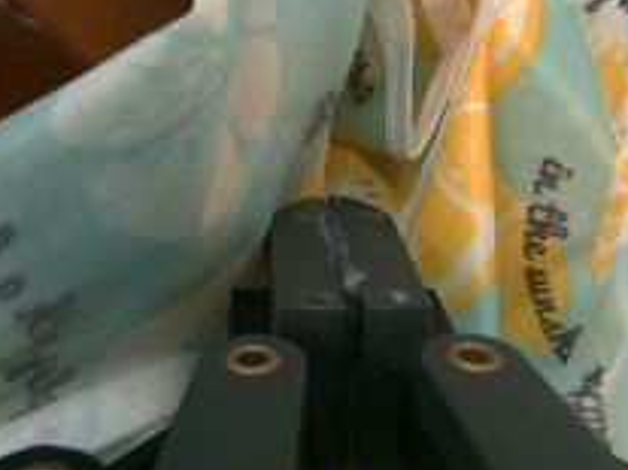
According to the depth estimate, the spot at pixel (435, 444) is 6.7 cm from the camera.
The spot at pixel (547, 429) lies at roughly 6.1 cm from the camera.
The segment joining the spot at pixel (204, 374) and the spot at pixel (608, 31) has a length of 8.7 cm.
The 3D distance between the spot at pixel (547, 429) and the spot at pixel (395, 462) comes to 2.3 cm.
